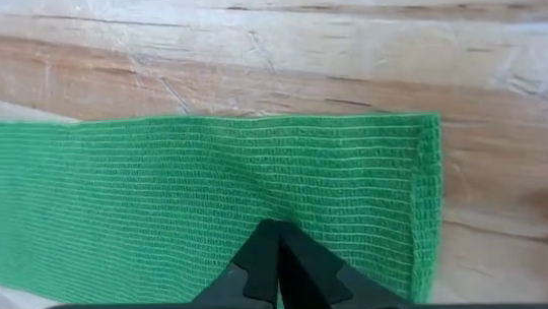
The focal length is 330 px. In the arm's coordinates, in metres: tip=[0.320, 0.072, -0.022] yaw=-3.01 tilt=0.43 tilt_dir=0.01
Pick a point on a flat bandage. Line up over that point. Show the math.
Flat bandage: pixel (182, 197)
Going straight down, the gripper lands at: (280, 234)
Offset right in the image ≈ -0.034 m
Offset up in the image ≈ 0.011 m
Image right, in the arm's axes = (cos(yaw), sin(yaw)) = (cos(-3.01), sin(-3.01)) = (-0.991, -0.131)
Image up, in the arm's axes = (-sin(yaw), cos(yaw)) = (0.131, -0.991)
Move = offset right · image right + offset up · image up = -0.034 · (-0.991, -0.131) + 0.011 · (0.131, -0.991) = (0.035, -0.006) m
Goal = tip + move = (0.320, 0.072) + (0.035, -0.006) = (0.355, 0.066) m
Distance to move = √(0.035² + (-0.006)²) = 0.036 m
Lined up before moving (within 0.02 m)? 0.036 ≥ 0.02, so no
